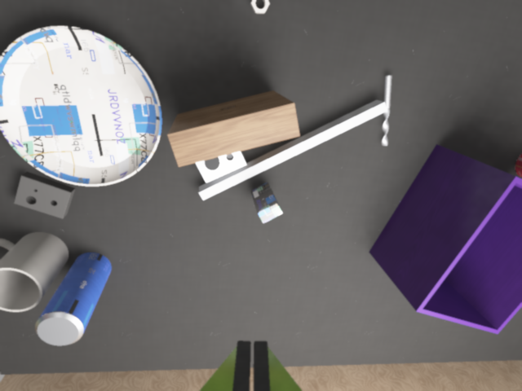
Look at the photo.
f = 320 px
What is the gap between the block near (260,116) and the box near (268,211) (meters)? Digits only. 0.093
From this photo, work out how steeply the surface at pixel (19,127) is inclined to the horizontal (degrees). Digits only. 40
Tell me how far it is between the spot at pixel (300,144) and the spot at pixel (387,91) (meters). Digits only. 0.144
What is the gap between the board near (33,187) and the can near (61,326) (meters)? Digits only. 0.066
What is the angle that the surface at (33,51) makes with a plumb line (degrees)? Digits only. 51
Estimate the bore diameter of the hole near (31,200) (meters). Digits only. 0.013
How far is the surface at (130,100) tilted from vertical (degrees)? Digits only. 90
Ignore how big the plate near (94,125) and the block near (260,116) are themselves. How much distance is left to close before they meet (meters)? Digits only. 0.017
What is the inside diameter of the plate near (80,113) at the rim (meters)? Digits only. 0.185
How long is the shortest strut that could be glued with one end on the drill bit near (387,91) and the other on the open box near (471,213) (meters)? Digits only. 0.081
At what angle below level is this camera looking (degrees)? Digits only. 65
